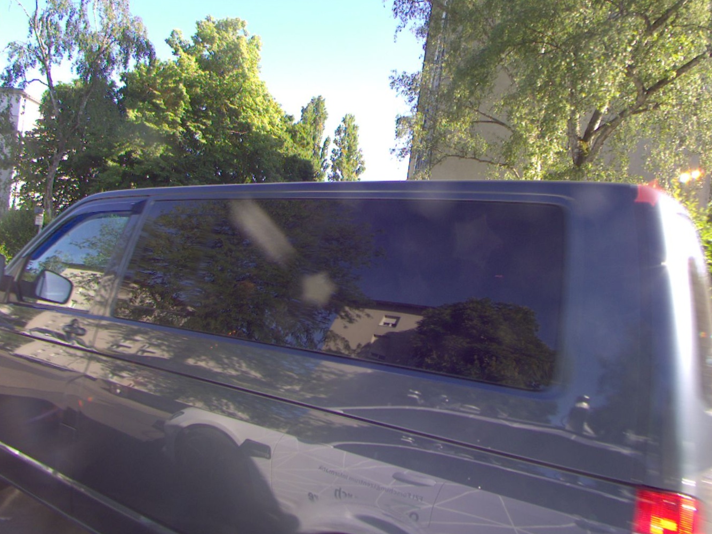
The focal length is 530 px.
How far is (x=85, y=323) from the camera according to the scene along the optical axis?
259 cm

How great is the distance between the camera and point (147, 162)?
3588 centimetres

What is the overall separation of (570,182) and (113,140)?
123 ft

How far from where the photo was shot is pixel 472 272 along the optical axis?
5.44 feet

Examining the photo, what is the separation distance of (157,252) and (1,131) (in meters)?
22.5

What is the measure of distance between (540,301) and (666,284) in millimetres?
328

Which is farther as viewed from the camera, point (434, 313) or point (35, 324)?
point (35, 324)

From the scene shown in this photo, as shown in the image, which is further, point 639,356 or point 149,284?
point 149,284

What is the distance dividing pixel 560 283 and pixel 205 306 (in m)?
1.74

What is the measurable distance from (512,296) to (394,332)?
420 mm

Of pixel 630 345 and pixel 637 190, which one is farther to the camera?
pixel 637 190

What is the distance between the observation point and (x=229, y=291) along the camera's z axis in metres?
2.62

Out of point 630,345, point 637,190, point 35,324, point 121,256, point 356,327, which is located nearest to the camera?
point 630,345

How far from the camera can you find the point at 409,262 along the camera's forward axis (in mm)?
1791

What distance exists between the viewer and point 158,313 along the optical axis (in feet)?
7.77

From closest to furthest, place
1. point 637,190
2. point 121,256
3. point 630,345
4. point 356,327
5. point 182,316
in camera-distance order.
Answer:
point 630,345, point 637,190, point 356,327, point 182,316, point 121,256

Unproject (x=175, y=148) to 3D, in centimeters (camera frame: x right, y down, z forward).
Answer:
(-1219, -770, 3683)

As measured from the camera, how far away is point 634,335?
50.2 inches

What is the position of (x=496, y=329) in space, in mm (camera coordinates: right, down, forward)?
(443, 189, 1634)

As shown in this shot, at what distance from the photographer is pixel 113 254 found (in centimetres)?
259

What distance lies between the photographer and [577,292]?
4.44ft

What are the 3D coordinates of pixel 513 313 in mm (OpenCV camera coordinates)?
(473, 134, 1551)

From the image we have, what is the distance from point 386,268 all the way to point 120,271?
149cm
